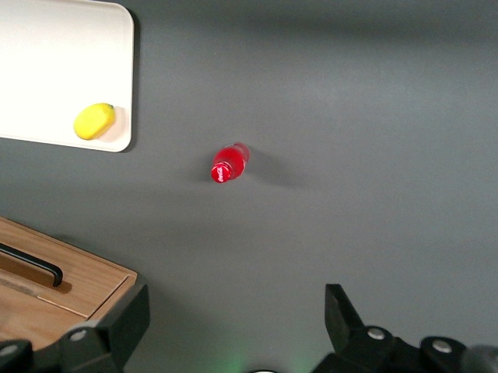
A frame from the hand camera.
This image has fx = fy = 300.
which is tinier in reality, the yellow lemon or the red cap at (222, 170)?
The red cap.

To get the red cap at (222, 170) over to the yellow lemon, would it have to go right or left in the image?
Left.

